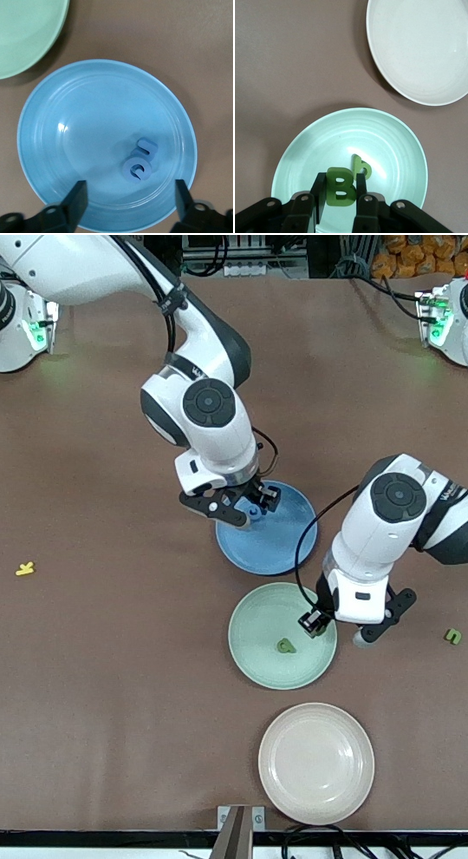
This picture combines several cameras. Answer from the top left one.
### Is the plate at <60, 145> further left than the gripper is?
yes

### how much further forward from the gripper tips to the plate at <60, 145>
I'd say 2.7 in.

